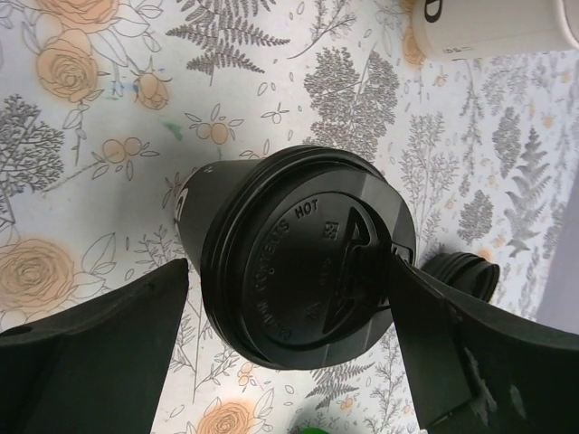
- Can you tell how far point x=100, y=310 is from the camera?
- Close to 8.9 cm.
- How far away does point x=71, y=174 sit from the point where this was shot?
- The depth is 18.4 cm.
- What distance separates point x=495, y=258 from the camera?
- I'd estimate 41.6 cm.
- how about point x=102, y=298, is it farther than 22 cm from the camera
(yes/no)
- no
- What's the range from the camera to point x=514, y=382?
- I'd estimate 6.4 cm.
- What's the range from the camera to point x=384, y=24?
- 26.8 cm, roughly.
